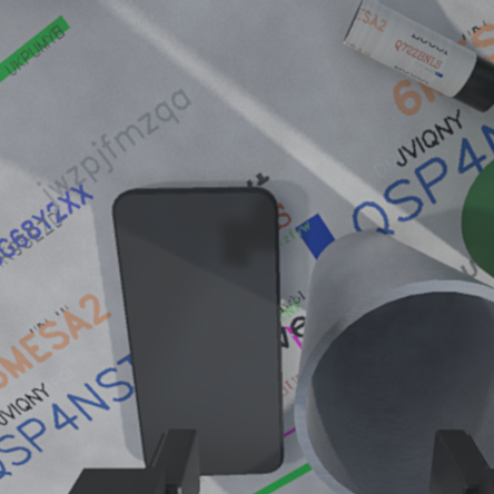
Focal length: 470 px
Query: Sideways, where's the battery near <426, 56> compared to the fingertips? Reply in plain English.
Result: It's 4.7cm to the right.
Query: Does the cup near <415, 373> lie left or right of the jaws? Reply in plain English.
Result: I'm going with right.
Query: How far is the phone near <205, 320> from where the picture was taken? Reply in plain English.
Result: Roughly 21.9cm.
